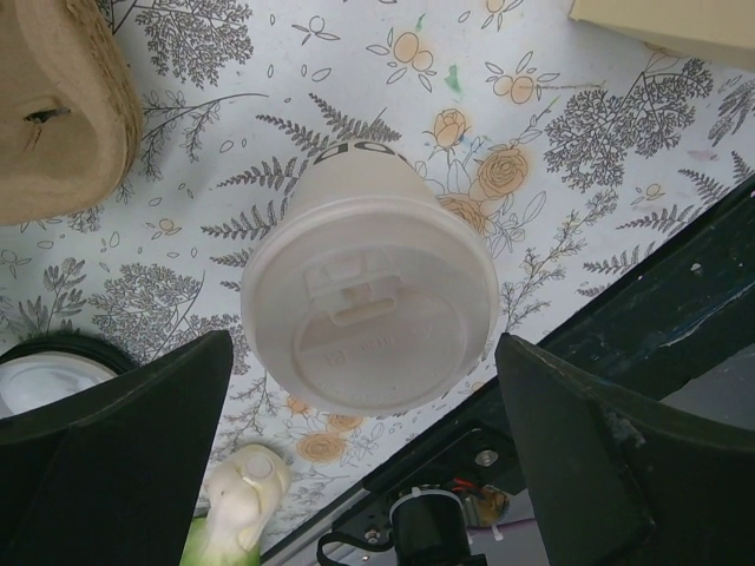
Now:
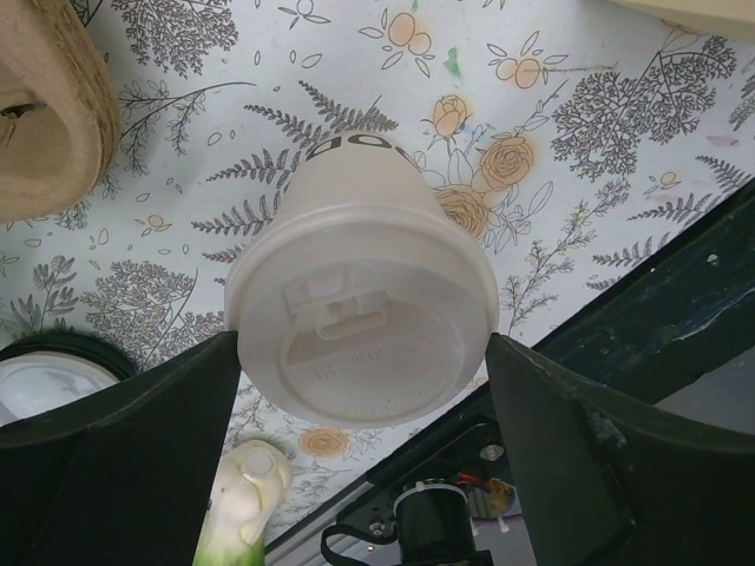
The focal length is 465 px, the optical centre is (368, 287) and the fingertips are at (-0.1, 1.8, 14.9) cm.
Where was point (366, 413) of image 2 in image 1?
[371, 400]
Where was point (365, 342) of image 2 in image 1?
[375, 331]
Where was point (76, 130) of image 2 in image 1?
[104, 133]
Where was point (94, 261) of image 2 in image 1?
[104, 263]
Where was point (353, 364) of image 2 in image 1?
[362, 351]
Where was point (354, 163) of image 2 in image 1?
[363, 164]
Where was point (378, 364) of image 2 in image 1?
[385, 351]
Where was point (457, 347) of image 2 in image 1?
[460, 333]
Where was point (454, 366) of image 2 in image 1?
[457, 352]
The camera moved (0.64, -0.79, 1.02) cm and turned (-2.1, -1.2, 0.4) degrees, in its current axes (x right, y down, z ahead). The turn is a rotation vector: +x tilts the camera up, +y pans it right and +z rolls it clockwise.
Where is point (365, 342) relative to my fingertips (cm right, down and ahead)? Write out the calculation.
Same point in image 1: (375, 331)
Lens distortion: small
Corrected for the turn = (375, 331) rotated by (2.1, 1.2, -0.4) degrees = (385, 314)
Parallax in y = 314 - 342 = -28 px
Pixels from centre = 314 - 287 = 27 px
Depth = (focal length * move down - pixels from centre * move ahead) / parallax = (465 * (-0.79) - 27 * 1.02) / (-28) = (-367.35 - 27.54) / (-28) = -394.89 / (-28) = 14.1 cm
Right of the camera = (x - centre x) * depth / focal length = (365 - 368) * 14.1 / 465 = -0.1 cm
Down from the camera = (y - centre y) * depth / focal length = (342 - 287) * 14.1 / 465 = 1.7 cm
Offset = (right, down, depth) - fingertips = (-0.1, 1.7, 14.1) - (-0.1, 1.8, 14.9) = (0.0, -0.1, -0.8) cm
Between the fingers? yes
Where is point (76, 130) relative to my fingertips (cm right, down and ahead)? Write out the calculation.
Same point in image 1: (104, 133)
Lens distortion: small
Corrected for the turn = (104, 133) rotated by (2.1, 1.2, -0.4) degrees = (112, 118)
Parallax in x = 112 - 76 = 36 px
Pixels from centre = 112 - 368 = -256 px
Depth = (focal length * move right - pixels from centre * move ahead) / parallax = (465 * 0.64 - (-256) * 1.02) / 36 = (297.6 - (-261.12)) / 36 = 558.72 / 36 = 15.5 cm
Right of the camera ~ -9.9 cm
Down from the camera ~ -5.3 cm
Offset = (right, down, depth) - fingertips = (-9.9, -5.3, 15.5) - (-0.1, 1.8, 14.9) = (-9.8, -7.1, 0.6) cm
Between the fingers? no
